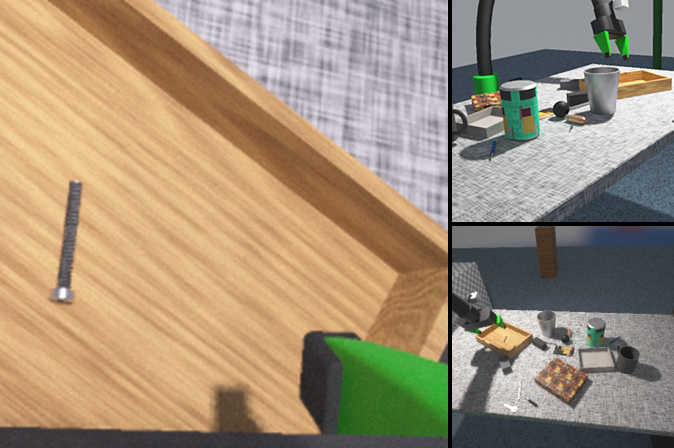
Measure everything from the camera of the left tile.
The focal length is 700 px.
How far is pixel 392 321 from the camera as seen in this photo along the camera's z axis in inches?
10.03

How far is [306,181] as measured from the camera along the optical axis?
0.249 m

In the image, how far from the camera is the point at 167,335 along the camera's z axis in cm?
23.2

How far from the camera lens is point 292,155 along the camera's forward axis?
0.239 m

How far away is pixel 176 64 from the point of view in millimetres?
227

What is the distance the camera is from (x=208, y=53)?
21.9 cm

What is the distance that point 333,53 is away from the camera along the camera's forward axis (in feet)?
0.923
